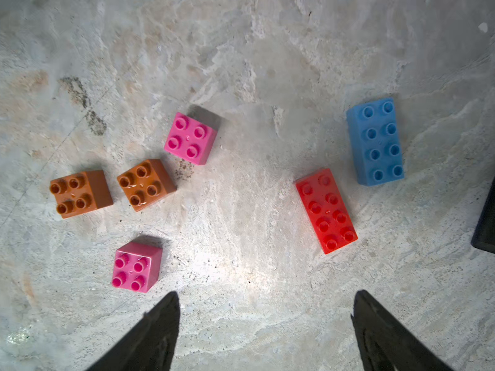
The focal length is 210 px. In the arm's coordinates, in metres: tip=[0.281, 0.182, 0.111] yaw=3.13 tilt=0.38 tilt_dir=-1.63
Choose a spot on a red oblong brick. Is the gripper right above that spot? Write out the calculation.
Red oblong brick: pixel (325, 210)
Going straight down, the gripper lands at: (262, 231)
Gap right in the image ≈ 0.052 m
Gap up in the image ≈ 0.023 m
Image right, in the arm's axes = (cos(yaw), sin(yaw)) = (cos(3.13), sin(3.13)) = (-1.000, 0.012)
Image up, in the arm's axes = (-sin(yaw), cos(yaw)) = (-0.012, -1.000)
Move = gap right × image right + gap up × image up = 0.052 × (-1.000, 0.012) + 0.023 × (-0.012, -1.000) = (-0.052, -0.022) m
Goal = tip + move = (0.281, 0.182) + (-0.052, -0.022) = (0.229, 0.160) m
Length of the move = √((-0.052)² + (-0.022)²) = 0.056 m
Lined up (within 0.02 m)? 0.056 ≥ 0.02, so no
